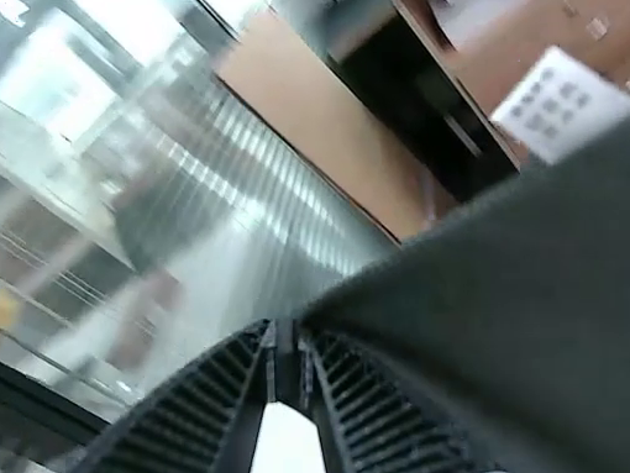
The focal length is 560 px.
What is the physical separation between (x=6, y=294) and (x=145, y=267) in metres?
0.288

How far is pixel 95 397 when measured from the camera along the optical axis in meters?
0.804

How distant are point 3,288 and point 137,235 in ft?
1.060

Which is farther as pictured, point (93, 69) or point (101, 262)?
point (93, 69)

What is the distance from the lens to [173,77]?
5.116ft

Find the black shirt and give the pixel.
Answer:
[557, 326]

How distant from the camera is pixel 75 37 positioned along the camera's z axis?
128.8cm

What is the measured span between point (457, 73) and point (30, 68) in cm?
127.8

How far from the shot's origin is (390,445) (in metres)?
0.088

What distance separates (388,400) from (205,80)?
1.709m

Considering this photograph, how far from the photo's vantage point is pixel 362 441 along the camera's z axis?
0.292 feet

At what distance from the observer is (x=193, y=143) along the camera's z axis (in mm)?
1446

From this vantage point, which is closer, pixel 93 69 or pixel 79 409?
pixel 79 409

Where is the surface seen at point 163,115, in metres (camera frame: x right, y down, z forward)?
(-0.379, -0.303, 1.407)

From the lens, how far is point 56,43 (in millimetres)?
1218

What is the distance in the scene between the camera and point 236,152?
1.601 m

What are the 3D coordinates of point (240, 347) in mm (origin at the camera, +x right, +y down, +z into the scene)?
(-16, 23, 117)

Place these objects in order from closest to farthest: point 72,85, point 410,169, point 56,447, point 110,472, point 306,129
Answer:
1. point 110,472
2. point 56,447
3. point 72,85
4. point 306,129
5. point 410,169
